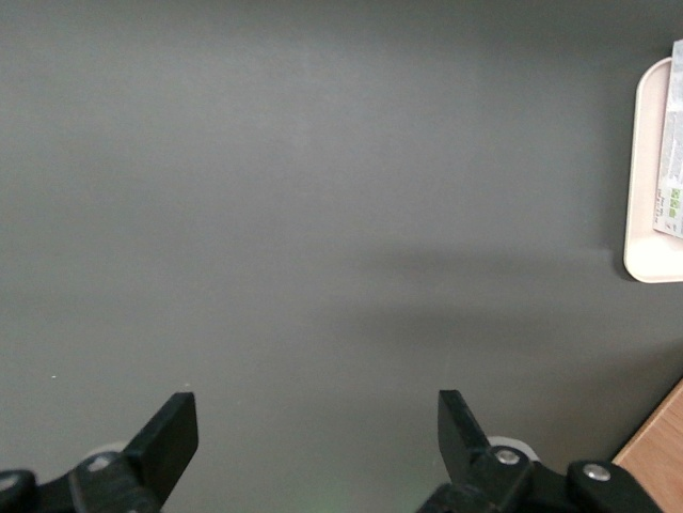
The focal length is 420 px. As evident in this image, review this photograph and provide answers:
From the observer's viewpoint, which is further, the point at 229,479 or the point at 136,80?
the point at 229,479

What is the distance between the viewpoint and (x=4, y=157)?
548 mm

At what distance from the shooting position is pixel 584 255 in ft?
1.740

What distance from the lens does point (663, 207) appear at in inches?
19.72

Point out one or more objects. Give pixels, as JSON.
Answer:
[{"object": "box", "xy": [672, 160]}]

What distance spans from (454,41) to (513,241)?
0.253m

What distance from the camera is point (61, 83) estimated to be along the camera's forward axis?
20.45 inches

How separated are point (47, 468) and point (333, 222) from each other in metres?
0.619

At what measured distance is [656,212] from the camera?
509mm

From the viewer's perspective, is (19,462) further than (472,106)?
Yes

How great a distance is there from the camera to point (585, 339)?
1.829 feet

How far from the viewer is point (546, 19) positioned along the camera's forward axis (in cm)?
46.9

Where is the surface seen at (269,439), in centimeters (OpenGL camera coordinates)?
(-11.4, -27.0, -62.8)

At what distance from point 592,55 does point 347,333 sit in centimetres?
45.3

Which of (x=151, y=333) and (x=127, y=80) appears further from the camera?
(x=151, y=333)

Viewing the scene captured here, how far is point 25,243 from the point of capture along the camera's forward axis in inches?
22.66

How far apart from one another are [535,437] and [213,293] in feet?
1.660

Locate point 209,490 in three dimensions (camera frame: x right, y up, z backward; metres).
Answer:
(-0.216, -0.364, -0.658)
